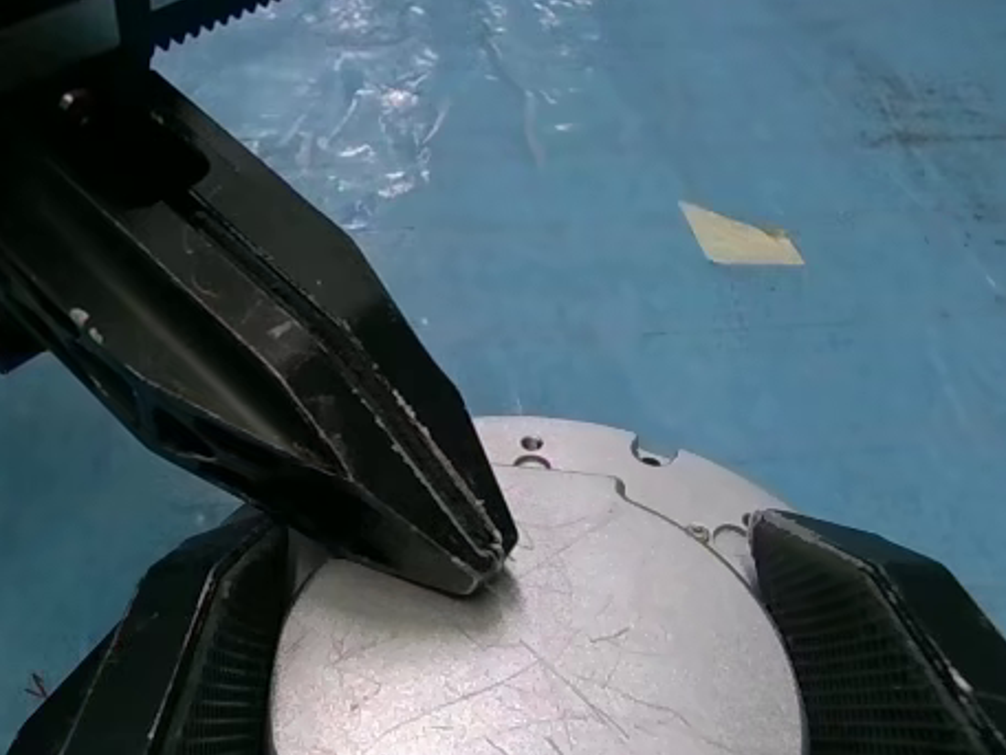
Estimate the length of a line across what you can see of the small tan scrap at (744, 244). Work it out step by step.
Actual size ≈ 2.9 cm
Endpoints: (691, 229), (801, 262)
Apparent size = √((801 - 691)² + (262 - 229)²) = 115 px
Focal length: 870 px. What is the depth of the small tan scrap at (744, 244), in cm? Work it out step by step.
Depth = focal length · actual size / apparent size = 870 · 2.9 / 115 = 21.9 cm
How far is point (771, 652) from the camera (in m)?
0.084
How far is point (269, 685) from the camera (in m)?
0.084
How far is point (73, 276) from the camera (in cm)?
9.1
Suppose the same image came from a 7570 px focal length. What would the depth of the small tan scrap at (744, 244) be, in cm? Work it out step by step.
Depth = focal length · actual size / apparent size = 7570 · 2.9 / 115 = 190.9 cm
